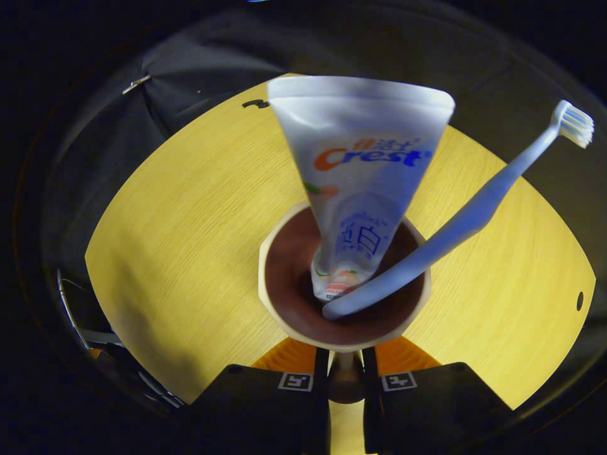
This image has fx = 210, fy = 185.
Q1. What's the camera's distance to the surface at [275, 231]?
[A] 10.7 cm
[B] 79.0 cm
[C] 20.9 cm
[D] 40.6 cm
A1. A

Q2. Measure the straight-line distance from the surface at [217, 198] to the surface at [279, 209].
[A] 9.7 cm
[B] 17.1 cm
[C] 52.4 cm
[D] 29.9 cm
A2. A

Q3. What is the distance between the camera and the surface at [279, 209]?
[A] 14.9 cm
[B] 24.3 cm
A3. B

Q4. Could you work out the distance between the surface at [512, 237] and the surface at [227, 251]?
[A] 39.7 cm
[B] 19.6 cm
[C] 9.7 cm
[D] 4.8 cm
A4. A

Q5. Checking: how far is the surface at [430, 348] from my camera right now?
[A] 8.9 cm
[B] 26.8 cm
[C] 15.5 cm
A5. C

